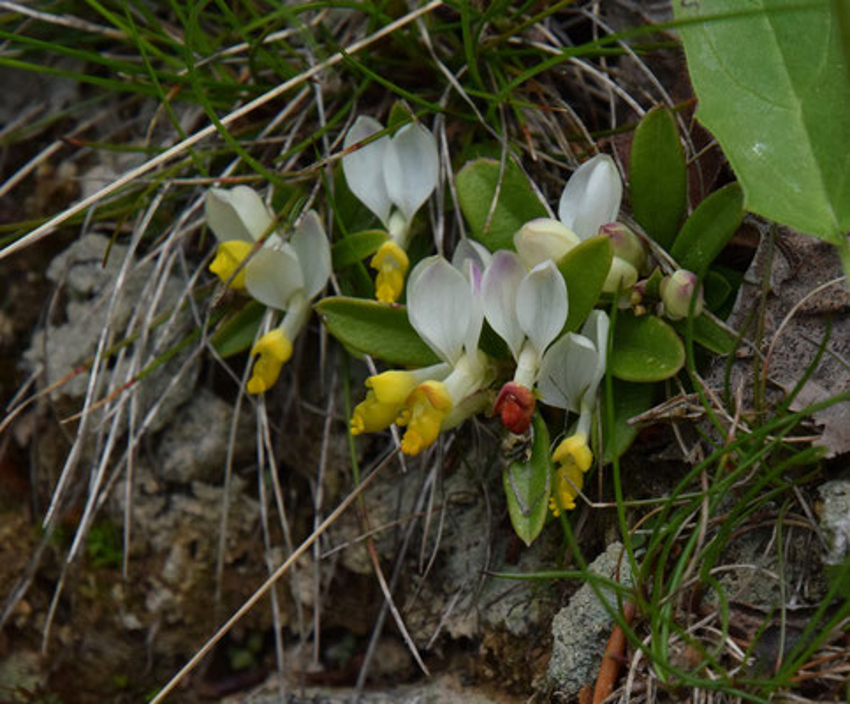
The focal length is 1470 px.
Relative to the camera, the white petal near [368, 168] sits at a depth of 21.2 cm.
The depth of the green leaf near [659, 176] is 19.5 cm.
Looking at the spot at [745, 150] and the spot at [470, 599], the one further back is the spot at [470, 599].
